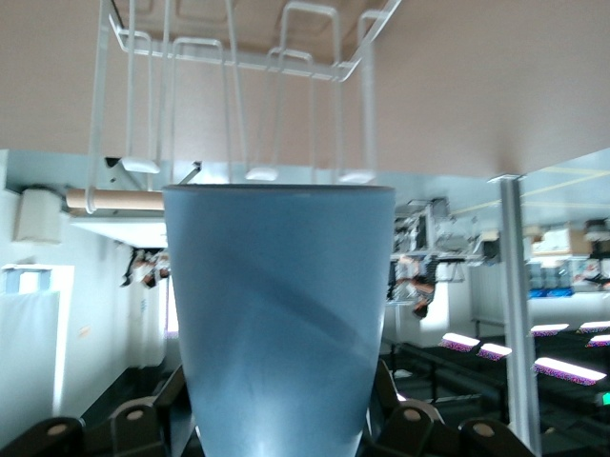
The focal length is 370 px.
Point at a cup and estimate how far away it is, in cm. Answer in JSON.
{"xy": [275, 314], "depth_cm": 10.6}
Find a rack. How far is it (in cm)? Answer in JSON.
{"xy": [242, 58], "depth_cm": 37.0}
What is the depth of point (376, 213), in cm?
11.1
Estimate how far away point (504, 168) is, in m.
0.825
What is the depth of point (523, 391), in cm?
79.3
